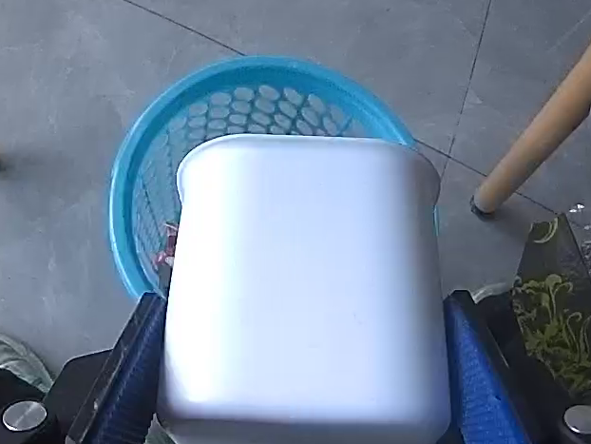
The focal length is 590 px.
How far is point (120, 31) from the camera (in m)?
0.773
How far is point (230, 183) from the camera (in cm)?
12.4
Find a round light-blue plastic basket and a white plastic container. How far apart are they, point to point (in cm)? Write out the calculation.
Round light-blue plastic basket: pixel (276, 96), depth ≈ 53.7 cm
White plastic container: pixel (303, 332), depth ≈ 10.5 cm
Offset in the image plane ≈ 9.7 cm
Depth offset = 53.7 - 10.5 = 43.2 cm
Straight-line distance = √(offset in the image plane² + depth offset²) = √(9.7² + 43.2²) = 44.3 cm
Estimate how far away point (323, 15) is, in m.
0.861
